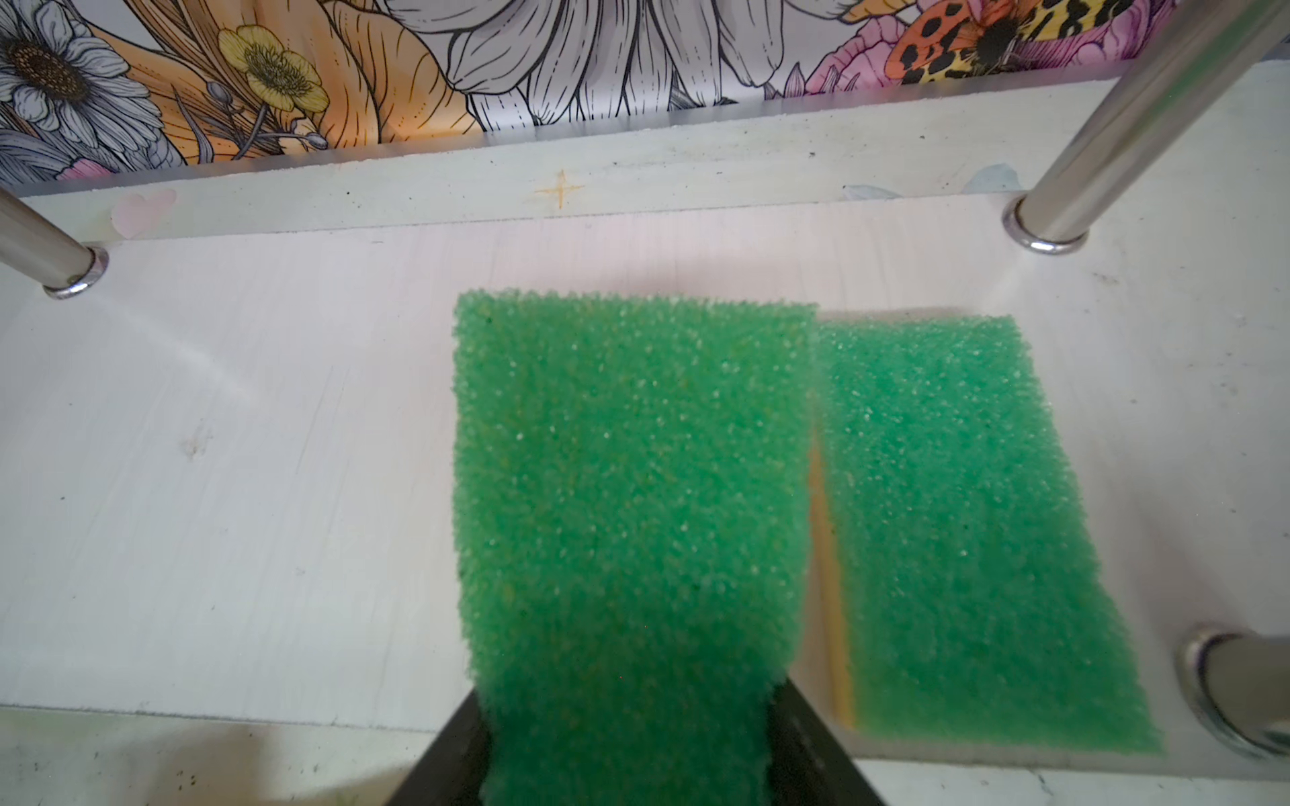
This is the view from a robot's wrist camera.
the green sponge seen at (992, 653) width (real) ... 7 cm.
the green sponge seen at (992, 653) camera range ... 11 cm.
